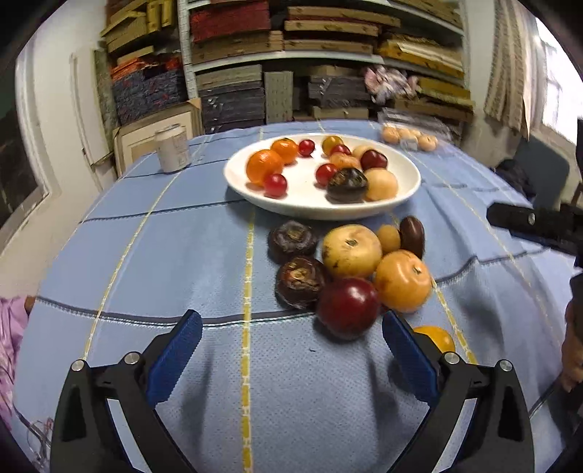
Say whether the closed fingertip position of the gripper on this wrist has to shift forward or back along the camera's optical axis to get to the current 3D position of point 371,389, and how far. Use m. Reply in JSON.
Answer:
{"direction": "back", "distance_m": 0.018}

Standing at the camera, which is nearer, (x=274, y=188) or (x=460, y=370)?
(x=460, y=370)

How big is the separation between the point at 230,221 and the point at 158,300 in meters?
0.118

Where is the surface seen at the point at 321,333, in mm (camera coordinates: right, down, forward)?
(20, 59, 145)

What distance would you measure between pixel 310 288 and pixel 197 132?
4.351ft

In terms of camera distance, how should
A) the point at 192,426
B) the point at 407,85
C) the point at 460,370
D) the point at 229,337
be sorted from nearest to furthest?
the point at 460,370 → the point at 192,426 → the point at 229,337 → the point at 407,85

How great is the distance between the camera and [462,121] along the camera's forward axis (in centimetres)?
115.2

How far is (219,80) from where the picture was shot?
99.7 cm

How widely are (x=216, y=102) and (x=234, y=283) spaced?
1.341 m

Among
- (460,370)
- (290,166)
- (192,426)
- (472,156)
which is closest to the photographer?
(460,370)

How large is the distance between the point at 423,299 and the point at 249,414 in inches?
5.40

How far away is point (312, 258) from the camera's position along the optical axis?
0.167m

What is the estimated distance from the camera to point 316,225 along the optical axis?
227mm

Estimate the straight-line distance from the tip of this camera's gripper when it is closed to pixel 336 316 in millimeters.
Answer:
27

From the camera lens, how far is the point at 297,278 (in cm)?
15.5

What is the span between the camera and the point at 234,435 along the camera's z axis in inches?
3.70

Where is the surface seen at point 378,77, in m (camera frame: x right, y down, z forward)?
(0.528, -1.047, 1.009)

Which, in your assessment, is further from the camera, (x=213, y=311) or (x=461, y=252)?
(x=461, y=252)

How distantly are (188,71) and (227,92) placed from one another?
29.7cm

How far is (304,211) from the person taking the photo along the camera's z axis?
0.637 feet

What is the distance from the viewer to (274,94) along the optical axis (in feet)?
3.650

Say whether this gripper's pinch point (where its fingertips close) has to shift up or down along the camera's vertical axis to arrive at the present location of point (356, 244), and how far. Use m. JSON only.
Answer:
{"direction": "up", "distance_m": 0.037}

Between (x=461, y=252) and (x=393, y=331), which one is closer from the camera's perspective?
(x=393, y=331)

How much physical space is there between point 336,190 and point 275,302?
0.136 metres

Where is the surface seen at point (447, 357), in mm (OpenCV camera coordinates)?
(59, 42, 62)

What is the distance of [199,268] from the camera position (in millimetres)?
193

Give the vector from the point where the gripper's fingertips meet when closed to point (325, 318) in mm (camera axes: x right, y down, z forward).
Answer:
(20, 8, -1)
